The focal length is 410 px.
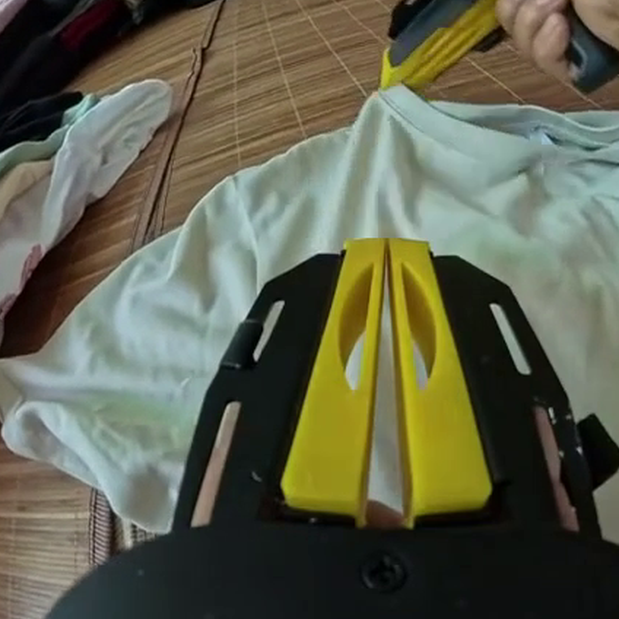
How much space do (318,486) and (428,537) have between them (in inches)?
0.80

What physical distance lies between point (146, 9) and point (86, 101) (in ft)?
2.94

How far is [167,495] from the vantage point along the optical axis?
175 millimetres

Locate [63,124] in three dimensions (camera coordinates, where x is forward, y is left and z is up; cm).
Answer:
(41.5, 29.8, 20.2)

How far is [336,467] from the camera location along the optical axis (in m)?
0.07

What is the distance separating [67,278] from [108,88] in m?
0.51

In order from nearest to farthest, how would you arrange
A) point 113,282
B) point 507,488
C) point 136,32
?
point 507,488
point 113,282
point 136,32

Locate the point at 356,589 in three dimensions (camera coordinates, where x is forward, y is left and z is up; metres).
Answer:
(0.049, -0.005, -0.038)

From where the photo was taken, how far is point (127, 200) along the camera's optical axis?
0.37 metres

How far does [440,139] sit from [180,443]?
0.23 m

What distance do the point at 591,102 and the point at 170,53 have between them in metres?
0.72

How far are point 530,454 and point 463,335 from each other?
1.20 inches

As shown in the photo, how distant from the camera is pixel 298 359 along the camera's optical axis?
0.09 m

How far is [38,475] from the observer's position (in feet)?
0.75

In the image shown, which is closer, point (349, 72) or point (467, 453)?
point (467, 453)

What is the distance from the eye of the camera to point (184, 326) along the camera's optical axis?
236 mm

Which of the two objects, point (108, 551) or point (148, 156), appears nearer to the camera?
point (108, 551)

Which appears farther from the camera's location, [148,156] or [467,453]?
[148,156]

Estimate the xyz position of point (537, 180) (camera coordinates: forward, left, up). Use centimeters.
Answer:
(22.2, -14.1, 7.9)

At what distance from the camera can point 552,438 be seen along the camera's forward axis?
6.6 cm

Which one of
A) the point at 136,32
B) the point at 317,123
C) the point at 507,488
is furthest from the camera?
the point at 136,32

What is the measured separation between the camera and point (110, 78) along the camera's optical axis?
2.298 ft

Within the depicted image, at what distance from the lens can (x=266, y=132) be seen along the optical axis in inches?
14.32
